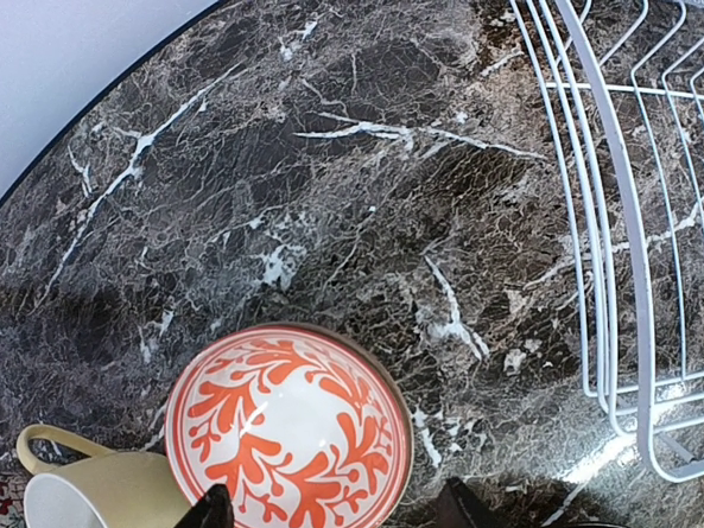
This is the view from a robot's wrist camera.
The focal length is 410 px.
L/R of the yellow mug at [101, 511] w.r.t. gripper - left
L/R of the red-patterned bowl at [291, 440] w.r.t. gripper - left
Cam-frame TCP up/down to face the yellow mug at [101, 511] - down
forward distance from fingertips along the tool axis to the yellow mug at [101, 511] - 3.9 centimeters
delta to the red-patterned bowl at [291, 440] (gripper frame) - 2.3 centimeters left; 8.1 centimeters down; 10.2 centimeters forward
